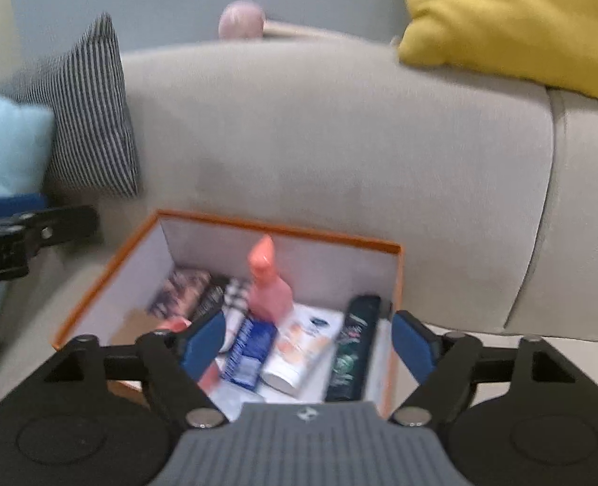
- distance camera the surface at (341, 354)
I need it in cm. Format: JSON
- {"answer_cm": 34.7}
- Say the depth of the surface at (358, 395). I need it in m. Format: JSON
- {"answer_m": 0.310}
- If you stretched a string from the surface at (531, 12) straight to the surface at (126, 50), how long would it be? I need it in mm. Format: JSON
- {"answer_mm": 657}
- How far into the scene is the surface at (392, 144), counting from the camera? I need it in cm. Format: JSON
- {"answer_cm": 37.1}
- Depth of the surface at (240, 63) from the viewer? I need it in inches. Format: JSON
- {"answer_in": 15.6}
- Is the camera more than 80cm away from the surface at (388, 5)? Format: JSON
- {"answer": false}
